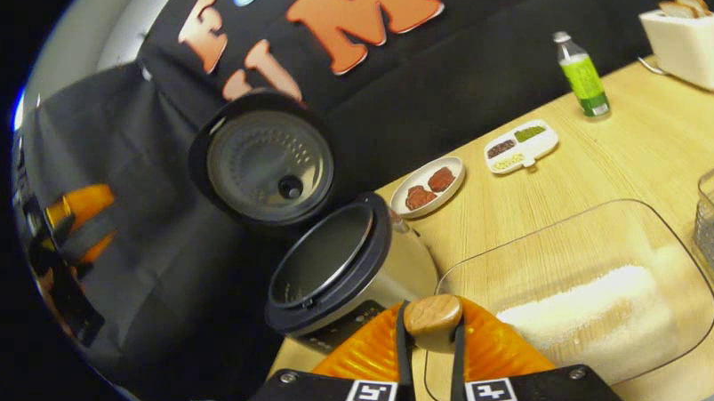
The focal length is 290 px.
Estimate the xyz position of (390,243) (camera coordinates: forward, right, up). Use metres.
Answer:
(0.305, 0.035, -0.053)

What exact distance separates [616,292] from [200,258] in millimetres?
1049

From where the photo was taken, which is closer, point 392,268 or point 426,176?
point 392,268

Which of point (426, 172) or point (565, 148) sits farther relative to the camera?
point (426, 172)

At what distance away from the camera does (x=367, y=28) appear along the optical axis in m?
0.623

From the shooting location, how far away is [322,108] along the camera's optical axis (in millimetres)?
841

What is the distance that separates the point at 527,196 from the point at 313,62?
70.4cm

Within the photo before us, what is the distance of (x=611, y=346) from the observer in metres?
0.139

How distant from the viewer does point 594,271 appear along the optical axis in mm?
216

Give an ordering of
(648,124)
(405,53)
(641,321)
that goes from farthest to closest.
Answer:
1. (405,53)
2. (648,124)
3. (641,321)

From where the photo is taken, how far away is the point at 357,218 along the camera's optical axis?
0.391 meters

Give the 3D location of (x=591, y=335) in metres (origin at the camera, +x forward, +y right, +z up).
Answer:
(0.165, 0.200, -0.152)

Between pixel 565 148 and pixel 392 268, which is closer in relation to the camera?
pixel 392 268

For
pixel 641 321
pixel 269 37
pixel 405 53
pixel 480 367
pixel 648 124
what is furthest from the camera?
pixel 269 37

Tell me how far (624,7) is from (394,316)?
0.901m

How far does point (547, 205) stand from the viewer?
357 millimetres

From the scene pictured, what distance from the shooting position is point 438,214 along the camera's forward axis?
566 millimetres

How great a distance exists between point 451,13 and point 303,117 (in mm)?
504

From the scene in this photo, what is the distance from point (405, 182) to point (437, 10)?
1.718ft

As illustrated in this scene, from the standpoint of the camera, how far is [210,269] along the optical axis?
2.817ft

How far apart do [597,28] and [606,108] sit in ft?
1.056

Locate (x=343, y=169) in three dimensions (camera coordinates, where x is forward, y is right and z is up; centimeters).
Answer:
(44.6, -2.2, 5.5)

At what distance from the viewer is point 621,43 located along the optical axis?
0.372 m
